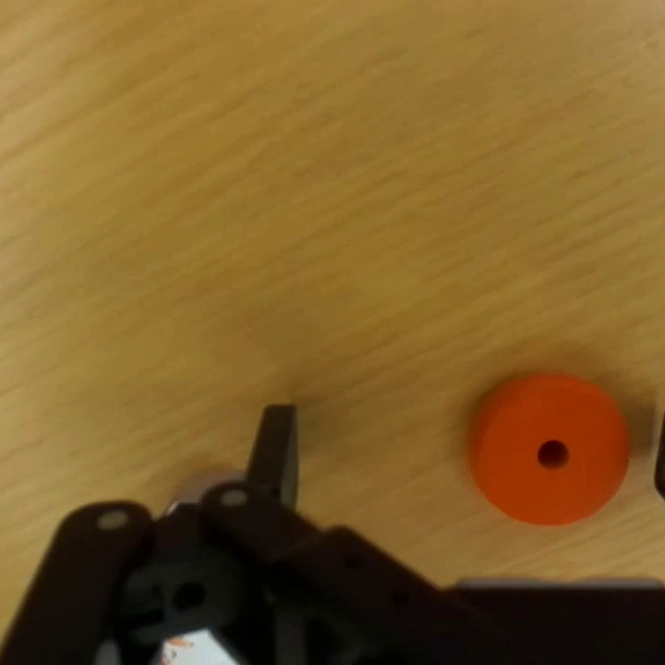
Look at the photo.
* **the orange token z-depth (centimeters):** 15.5
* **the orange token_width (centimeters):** 3.6
